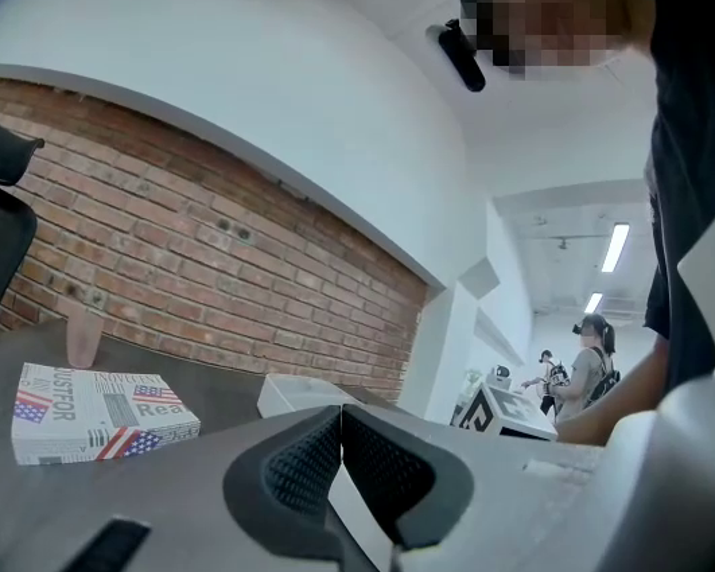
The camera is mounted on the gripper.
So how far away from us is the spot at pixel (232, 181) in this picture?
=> 0.591 m or so.
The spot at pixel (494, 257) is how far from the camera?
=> Approximately 1.196 m.
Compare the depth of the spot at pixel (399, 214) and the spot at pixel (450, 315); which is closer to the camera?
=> Closer: the spot at pixel (399, 214)
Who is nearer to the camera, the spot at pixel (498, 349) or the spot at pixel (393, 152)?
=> The nearer one is the spot at pixel (393, 152).
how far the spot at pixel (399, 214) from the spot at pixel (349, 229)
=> About 0.243 m.
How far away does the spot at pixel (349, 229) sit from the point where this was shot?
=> I'd estimate 0.910 m.
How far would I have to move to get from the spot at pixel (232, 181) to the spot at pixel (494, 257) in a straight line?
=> roughly 1.458 m
